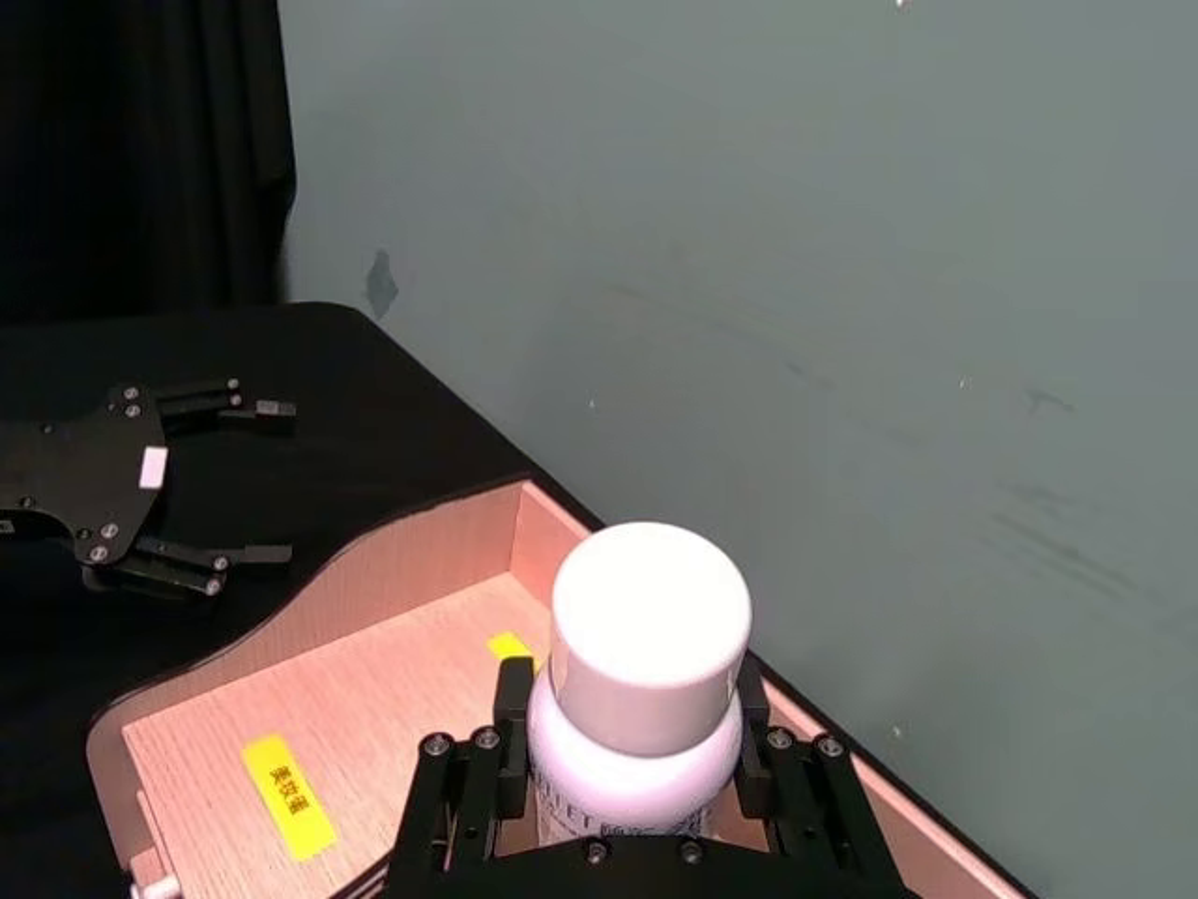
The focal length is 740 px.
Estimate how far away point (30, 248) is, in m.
0.79
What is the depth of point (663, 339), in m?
0.48
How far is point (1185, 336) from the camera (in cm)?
27.6
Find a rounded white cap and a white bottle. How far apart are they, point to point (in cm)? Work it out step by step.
Rounded white cap: at (650, 600), depth ≈ 12.5 cm
White bottle: at (633, 707), depth ≈ 11.7 cm
Difference across the image ≈ 1.6 cm
Depth difference = 12.5 - 11.7 = 0.8 cm
Distance = √(difference across the image² + depth difference²) = √(1.6² + 0.8²) = 1.8 cm
